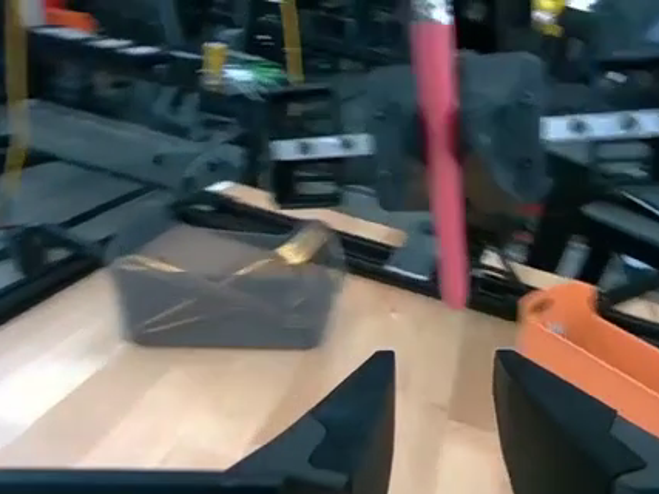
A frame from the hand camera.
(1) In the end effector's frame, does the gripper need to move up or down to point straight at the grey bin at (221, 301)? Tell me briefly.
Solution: The gripper should go down.
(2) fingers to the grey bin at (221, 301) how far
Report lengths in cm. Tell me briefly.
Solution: That's about 36.0 centimetres.
